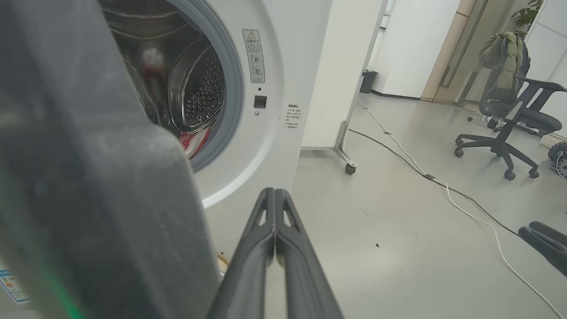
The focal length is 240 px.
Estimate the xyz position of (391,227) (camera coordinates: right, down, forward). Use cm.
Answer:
(37.5, 23.8, 82.6)

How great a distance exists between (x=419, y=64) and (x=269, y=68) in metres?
2.621

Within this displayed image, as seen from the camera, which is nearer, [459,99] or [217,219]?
[217,219]

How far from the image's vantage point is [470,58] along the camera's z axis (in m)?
2.519

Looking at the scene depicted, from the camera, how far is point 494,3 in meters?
2.339

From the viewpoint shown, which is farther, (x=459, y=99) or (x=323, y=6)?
(x=459, y=99)

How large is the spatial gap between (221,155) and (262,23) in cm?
21.3

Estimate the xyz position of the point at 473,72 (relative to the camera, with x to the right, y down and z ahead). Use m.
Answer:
(2.142, -0.983, 2.605)

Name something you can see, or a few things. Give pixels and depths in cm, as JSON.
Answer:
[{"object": "office chair", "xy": [510, 112], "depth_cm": 134.6}]

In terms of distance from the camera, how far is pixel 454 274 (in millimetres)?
689

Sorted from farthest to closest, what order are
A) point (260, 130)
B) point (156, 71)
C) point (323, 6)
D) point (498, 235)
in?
point (498, 235), point (156, 71), point (260, 130), point (323, 6)

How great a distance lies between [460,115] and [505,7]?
4.147 ft

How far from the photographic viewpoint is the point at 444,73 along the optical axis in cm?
250.1

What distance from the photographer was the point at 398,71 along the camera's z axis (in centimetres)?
240.0

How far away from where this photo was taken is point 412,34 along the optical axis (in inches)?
87.69

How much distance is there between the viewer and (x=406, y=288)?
0.629 m

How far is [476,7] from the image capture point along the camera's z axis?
2.288m

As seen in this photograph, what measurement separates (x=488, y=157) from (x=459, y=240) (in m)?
1.111
